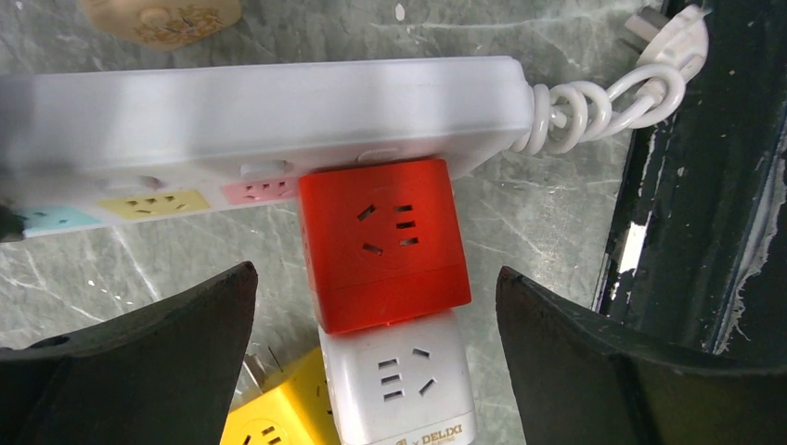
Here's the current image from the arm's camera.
[request] Is the target, the white power strip at (135, 146), left or right of where the fingers are? Tell me briefly.
[reply] Easy: left.
[request] Measured only along the gripper's pointing direction, how far away from the fingertips is the white power strip at (135, 146)? Tell me briefly.
[reply] 0.9cm.
[request] What is the current distance between the fingertips and the red square plastic plug at (383, 250)? Answer in a sentence.
[reply] It's 1.1cm.
